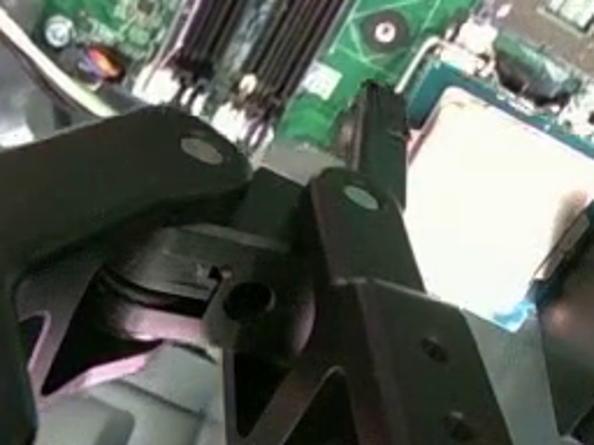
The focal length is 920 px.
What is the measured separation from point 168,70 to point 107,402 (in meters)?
0.130

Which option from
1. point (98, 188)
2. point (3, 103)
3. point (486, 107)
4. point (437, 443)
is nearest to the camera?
point (437, 443)

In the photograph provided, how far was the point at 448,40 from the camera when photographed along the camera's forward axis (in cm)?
23.6

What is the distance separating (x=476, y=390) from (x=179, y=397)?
25.1 cm

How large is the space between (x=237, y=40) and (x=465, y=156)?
110 mm

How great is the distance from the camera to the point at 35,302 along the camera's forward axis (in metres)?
0.091

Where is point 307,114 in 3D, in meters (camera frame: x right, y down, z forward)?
(0.003, -0.029, 0.254)

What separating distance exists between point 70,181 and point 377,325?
35mm

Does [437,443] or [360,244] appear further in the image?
[360,244]

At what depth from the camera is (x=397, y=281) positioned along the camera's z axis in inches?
3.93

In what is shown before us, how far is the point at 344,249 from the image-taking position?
4.03 inches

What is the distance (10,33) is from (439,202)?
0.453 feet

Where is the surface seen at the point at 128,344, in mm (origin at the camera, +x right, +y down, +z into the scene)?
(-19, 14, 108)

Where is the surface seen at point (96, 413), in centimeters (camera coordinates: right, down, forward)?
(-6.5, 6.3, 31.0)

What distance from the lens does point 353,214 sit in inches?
4.34

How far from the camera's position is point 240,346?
4.51 inches

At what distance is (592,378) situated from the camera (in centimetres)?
13.0

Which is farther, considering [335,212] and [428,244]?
[428,244]

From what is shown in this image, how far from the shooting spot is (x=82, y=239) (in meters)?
0.092

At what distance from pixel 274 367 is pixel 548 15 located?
15.1 centimetres

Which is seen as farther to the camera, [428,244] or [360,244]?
[428,244]

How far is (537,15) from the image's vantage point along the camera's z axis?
0.229 meters

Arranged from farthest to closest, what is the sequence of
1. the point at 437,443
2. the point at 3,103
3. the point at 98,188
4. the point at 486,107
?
1. the point at 3,103
2. the point at 486,107
3. the point at 98,188
4. the point at 437,443
